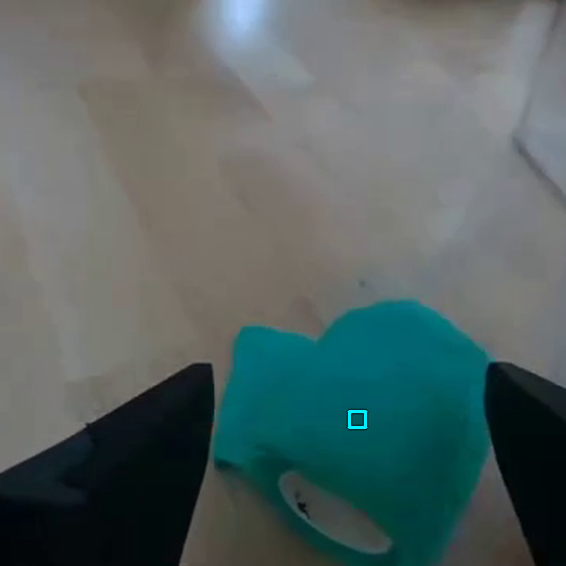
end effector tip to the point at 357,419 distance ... 2 centimeters
